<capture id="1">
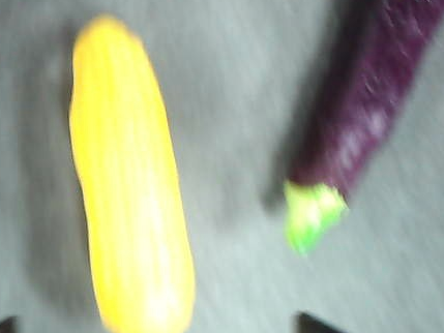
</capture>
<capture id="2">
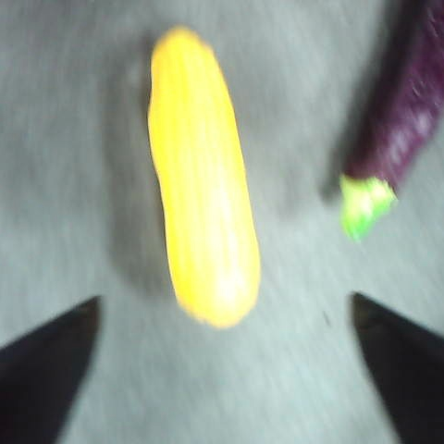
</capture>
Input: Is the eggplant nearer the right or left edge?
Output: Right.
